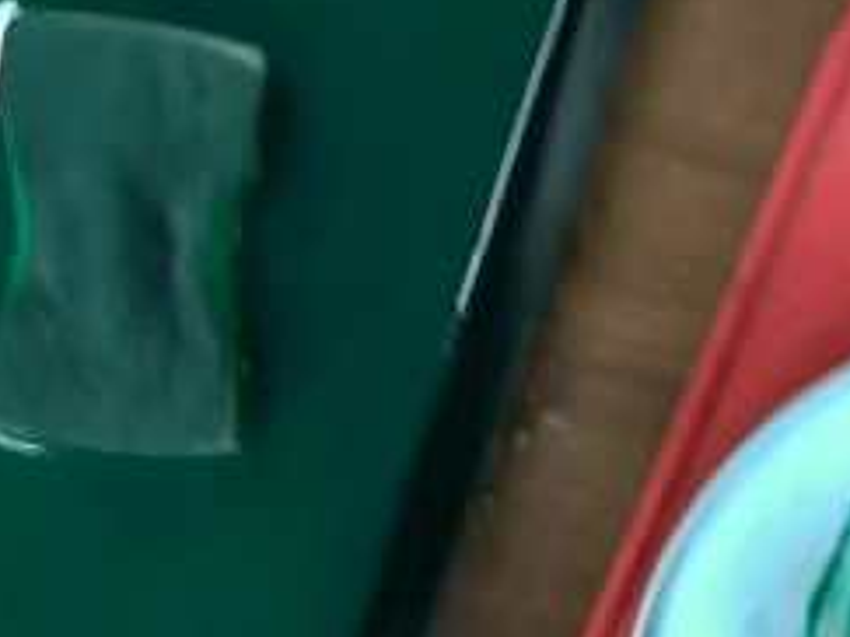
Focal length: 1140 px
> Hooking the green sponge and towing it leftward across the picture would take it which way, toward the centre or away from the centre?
Away from the centre
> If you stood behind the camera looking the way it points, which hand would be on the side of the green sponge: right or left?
Left
